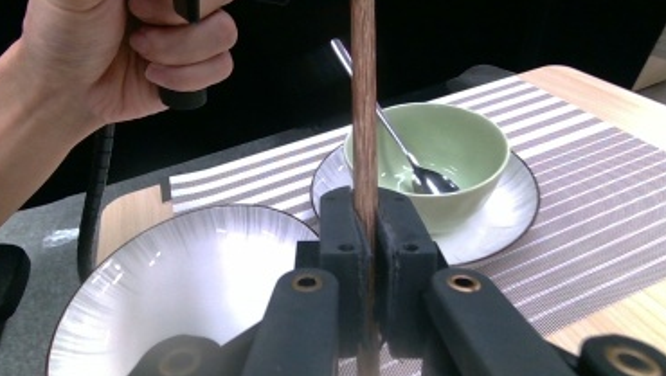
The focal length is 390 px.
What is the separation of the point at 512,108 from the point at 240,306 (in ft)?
1.228

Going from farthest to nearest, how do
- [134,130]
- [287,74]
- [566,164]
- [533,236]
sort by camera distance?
[287,74] → [134,130] → [566,164] → [533,236]

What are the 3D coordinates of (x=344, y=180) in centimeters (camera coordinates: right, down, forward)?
(1.1, -0.7, 35.7)

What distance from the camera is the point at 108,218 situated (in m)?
0.386

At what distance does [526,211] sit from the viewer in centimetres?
29.6

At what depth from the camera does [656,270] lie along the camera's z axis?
0.896ft

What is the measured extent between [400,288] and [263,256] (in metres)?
0.236

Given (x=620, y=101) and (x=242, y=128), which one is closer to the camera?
(x=620, y=101)

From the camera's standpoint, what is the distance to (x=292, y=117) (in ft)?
4.775

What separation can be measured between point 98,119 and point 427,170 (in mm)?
236

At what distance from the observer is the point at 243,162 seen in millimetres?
435

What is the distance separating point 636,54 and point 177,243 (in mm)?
1392

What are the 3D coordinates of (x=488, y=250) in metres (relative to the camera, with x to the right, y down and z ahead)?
(0.114, 0.046, 0.288)

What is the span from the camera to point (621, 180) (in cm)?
34.7

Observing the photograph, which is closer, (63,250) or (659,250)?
(659,250)

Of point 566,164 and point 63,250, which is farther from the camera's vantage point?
point 63,250

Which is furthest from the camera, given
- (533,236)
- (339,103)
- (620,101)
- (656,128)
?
(339,103)

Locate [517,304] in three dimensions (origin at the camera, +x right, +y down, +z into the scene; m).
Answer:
(0.125, 0.079, 0.264)

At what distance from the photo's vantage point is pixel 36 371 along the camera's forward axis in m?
0.976

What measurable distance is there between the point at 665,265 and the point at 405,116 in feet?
0.713

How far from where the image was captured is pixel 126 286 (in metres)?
0.280

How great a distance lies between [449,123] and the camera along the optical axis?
334 mm

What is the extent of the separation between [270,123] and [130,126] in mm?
463
